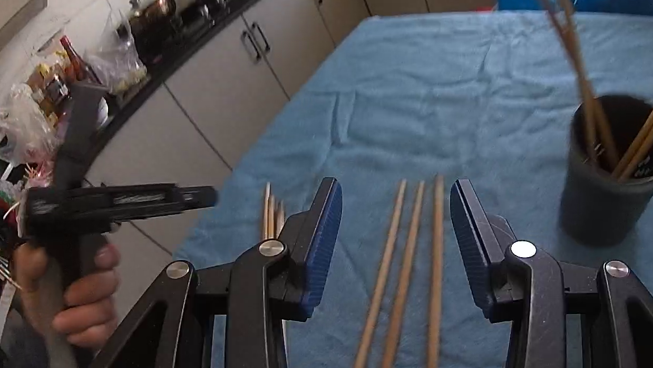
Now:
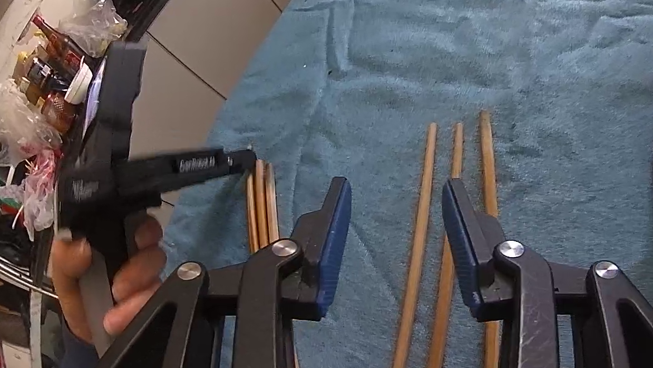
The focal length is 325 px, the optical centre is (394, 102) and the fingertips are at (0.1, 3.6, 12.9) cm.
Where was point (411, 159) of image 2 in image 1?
[386, 203]
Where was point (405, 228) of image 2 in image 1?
[378, 247]
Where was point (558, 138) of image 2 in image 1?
[490, 192]
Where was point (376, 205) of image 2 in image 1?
[359, 232]
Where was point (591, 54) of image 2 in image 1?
[521, 137]
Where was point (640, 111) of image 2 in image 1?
[552, 175]
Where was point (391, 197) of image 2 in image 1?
[370, 227]
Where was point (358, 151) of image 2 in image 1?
[349, 197]
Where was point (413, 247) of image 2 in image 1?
[383, 261]
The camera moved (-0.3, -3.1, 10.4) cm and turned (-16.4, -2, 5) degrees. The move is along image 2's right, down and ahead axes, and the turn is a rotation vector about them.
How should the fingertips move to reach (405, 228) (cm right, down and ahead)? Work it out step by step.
Match in image 1: (378, 247)
Lens distortion: too large to triangulate
Estimated depth ≈ 19.5 cm
Right of the camera ≈ 0.7 cm
Down from the camera ≈ 8.0 cm
Offset = (right, down, depth) - fingertips = (0.7, 8.0, 19.5) - (0.1, 3.6, 12.9) = (0.6, 4.4, 6.6) cm
Would the fingertips close on that exact spot? no
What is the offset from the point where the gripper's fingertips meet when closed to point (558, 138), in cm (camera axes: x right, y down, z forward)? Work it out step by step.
Match in image 1: (490, 192)
Lens distortion: too large to triangulate
Estimated depth ≈ 18.7 cm
Right of the camera ≈ 10.5 cm
Down from the camera ≈ 2.3 cm
Offset = (right, down, depth) - fingertips = (10.5, 2.3, 18.7) - (0.1, 3.6, 12.9) = (10.4, -1.3, 5.8) cm
Would the fingertips close on that exact spot? no
